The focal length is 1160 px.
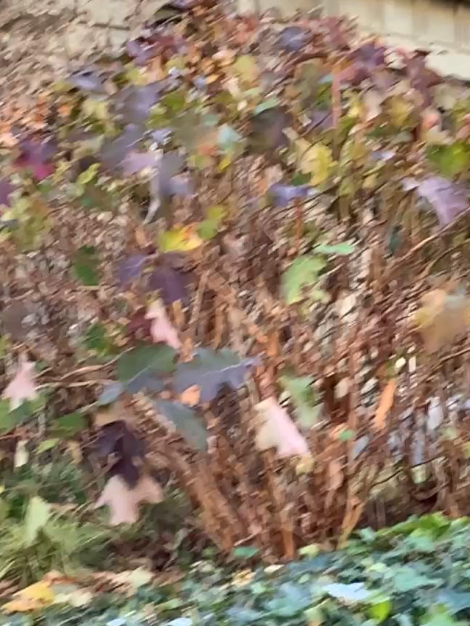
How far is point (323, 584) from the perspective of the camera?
2319 mm

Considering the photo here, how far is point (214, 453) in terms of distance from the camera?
3.21 meters

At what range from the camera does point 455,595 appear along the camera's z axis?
2238 millimetres

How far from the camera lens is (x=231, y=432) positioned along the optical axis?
3242 millimetres

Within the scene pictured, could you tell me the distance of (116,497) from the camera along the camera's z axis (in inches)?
111
